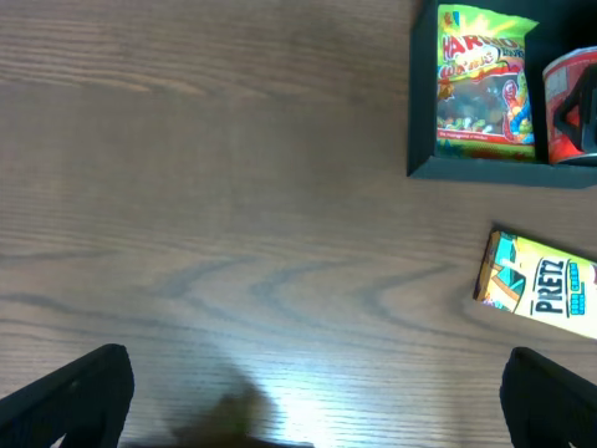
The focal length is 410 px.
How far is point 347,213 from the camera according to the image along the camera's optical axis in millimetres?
446

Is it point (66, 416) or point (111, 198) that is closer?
point (66, 416)

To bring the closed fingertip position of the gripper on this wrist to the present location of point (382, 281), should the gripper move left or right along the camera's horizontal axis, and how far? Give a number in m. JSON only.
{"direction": "right", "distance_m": 0.088}

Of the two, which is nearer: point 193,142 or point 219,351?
point 219,351

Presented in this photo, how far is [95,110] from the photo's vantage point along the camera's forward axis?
0.459 m

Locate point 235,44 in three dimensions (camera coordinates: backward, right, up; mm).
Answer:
(-471, -73, 208)

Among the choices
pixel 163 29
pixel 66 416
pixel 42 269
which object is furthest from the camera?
pixel 163 29

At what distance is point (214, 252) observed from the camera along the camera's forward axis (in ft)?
1.443

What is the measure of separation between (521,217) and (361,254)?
189mm

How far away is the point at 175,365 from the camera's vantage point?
1.394ft

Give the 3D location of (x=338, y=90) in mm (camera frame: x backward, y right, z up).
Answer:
(-464, 47, 154)

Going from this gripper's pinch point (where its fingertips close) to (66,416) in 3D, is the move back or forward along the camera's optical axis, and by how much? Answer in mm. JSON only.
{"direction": "back", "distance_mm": 20}

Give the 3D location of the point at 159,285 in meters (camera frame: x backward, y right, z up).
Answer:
(-0.435, -0.147, -0.065)

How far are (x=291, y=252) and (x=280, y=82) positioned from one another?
0.638 feet

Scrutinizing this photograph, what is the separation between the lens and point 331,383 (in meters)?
0.423

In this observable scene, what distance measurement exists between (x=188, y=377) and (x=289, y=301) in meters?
0.130

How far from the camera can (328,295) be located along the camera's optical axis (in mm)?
434

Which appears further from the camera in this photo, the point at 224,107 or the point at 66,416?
the point at 224,107

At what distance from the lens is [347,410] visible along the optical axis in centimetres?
41.9

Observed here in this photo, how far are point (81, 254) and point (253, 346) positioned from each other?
0.682 ft

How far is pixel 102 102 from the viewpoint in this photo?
461mm

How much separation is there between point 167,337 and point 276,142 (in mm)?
241

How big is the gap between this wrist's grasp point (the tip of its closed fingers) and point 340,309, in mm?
345

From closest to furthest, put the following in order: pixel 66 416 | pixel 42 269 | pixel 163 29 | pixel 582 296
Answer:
pixel 66 416 < pixel 582 296 < pixel 42 269 < pixel 163 29

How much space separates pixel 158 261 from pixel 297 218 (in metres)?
0.156

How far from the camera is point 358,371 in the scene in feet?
1.392

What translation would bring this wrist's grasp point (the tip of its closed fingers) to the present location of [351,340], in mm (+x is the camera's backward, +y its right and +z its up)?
(-333, 53, -90)
